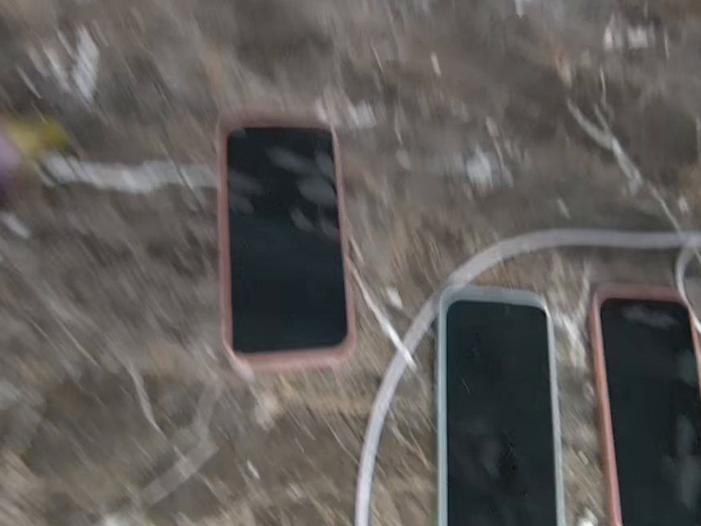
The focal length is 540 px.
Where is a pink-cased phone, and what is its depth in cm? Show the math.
Location: (322, 356)
Edges: (278, 115), (291, 369)
Size in the image = √((291 - 278)² + (369 - 115)²) = 254 px
Real size ≈ 15.9 cm
Depth = focal length · real size / size in the image = 540 · 15.9 / 254 = 33.8 cm
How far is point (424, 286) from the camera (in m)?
0.349
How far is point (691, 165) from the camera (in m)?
0.423
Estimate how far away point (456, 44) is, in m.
0.408
